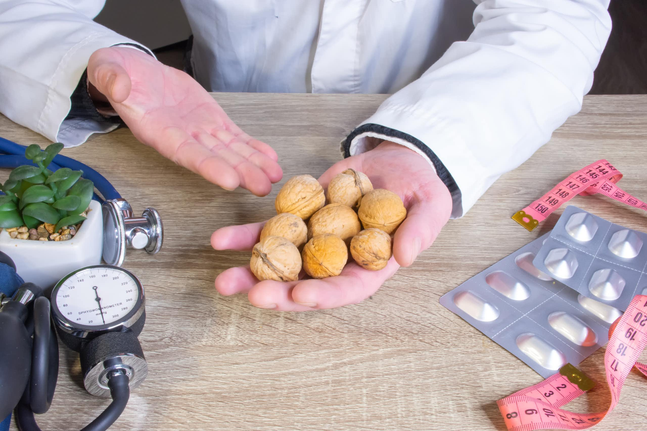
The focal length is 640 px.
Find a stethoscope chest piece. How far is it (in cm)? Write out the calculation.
Location: (129, 230)
Edges: (103, 230), (163, 231)
Apparent size = √((163 - 103)² + (231 - 230)²) = 60 px
Real size ≈ 4.1 cm
Depth = focal length × real size / apparent size = 640 × 4.1 / 60 = 43.7 cm
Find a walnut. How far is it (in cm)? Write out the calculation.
Location: (334, 222)
Edges: (308, 222), (359, 222)
Apparent size = 359 - 308 = 51 px
Real size ≈ 3.5 cm
Depth = focal length × real size / apparent size = 640 × 3.5 / 51 = 43.9 cm
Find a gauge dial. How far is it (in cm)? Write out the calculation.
Location: (97, 297)
Edges: (52, 304), (142, 290)
Apparent size = √((142 - 52)² + (304 - 290)²) = 91 px
Real size ≈ 5.5 cm
Depth = focal length × real size / apparent size = 640 × 5.5 / 91 = 38.7 cm
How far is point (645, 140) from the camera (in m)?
0.612
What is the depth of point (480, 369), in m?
0.398
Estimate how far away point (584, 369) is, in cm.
40.3
